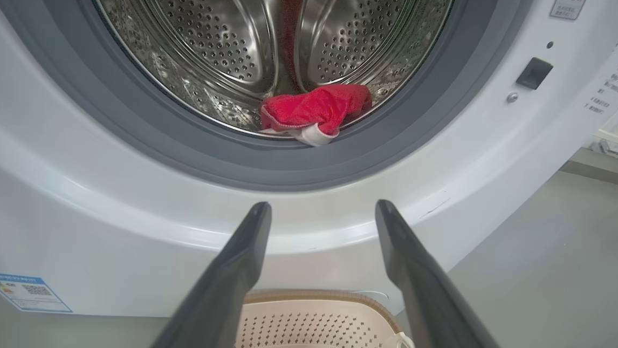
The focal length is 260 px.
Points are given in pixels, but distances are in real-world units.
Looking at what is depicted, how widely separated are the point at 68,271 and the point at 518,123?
1.584 ft

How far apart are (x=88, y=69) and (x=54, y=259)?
219mm

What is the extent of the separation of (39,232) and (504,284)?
2.912 feet

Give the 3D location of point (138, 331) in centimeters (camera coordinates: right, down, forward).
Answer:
(-25.8, 23.9, 39.2)

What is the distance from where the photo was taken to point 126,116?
0.199 metres

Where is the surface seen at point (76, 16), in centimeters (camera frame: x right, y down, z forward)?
(-15.8, -10.8, 18.1)

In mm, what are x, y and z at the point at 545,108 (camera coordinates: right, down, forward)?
(204, -57, 211)

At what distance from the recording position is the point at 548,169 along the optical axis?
24.7cm

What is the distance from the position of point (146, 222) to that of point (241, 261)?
0.738ft

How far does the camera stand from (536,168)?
9.59 inches

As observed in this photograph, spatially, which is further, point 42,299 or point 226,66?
point 226,66

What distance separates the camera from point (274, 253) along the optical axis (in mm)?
296

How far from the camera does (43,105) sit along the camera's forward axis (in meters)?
0.186

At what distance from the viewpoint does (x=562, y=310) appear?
0.610 metres

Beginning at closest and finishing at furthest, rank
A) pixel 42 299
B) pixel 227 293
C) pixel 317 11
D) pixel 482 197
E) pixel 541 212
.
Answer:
pixel 227 293 → pixel 482 197 → pixel 42 299 → pixel 317 11 → pixel 541 212

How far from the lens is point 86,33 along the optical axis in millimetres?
189

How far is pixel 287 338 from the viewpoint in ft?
1.329

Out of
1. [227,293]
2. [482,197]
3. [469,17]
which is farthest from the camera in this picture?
[482,197]

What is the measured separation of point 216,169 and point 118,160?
3.05 inches

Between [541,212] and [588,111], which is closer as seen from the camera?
[588,111]

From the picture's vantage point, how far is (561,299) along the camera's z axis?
64.0 centimetres

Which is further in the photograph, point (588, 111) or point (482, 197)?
point (482, 197)

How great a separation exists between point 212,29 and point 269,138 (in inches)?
12.56
